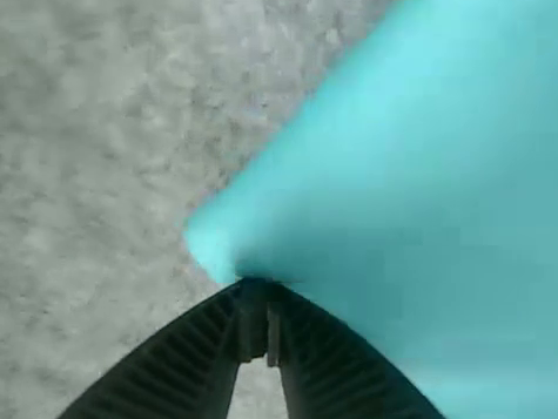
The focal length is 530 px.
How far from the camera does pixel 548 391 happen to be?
15.3cm

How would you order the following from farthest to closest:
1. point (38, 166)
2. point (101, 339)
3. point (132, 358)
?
1. point (101, 339)
2. point (38, 166)
3. point (132, 358)

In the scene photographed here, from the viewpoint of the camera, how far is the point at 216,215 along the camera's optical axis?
0.127 meters

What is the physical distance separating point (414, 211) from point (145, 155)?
0.204 ft

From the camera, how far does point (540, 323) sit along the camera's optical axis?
13.9cm

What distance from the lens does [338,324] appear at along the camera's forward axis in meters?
0.114

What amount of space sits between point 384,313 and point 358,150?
0.045 metres

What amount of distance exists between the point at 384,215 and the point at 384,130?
0.072 feet

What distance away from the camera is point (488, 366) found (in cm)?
14.9

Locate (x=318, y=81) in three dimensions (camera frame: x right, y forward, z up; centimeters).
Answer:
(0.8, 10.7, 2.6)

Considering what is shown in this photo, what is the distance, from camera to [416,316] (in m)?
0.134

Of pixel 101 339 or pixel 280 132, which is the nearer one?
pixel 280 132

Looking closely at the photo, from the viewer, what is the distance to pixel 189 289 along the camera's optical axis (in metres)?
0.138

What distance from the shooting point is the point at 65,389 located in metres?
0.164

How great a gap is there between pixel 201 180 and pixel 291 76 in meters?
0.032

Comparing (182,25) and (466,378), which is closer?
(182,25)

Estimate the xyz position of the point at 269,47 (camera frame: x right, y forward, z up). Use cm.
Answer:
(-0.2, 10.4, 3.2)
